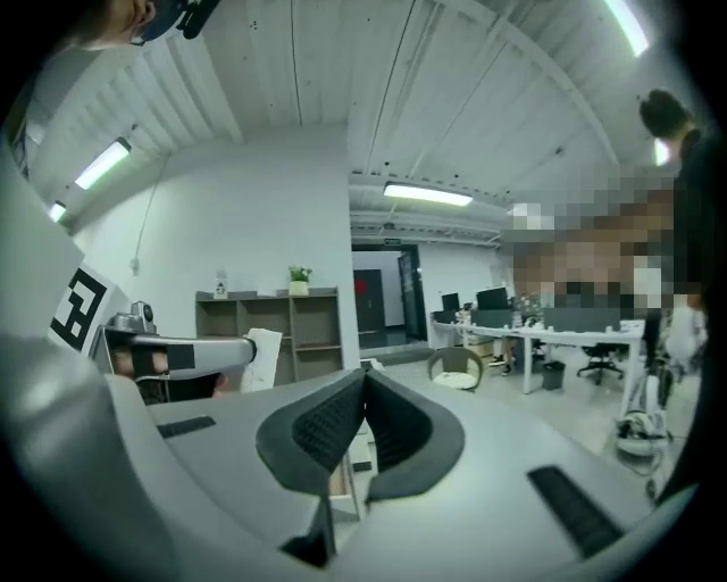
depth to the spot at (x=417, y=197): 1.77 m.
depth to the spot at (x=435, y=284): 3.72 m.
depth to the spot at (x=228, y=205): 0.95 m.
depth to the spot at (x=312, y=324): 0.95 m.
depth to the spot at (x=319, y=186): 1.06 m.
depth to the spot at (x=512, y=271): 3.81 m.
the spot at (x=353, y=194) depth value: 2.24 m.
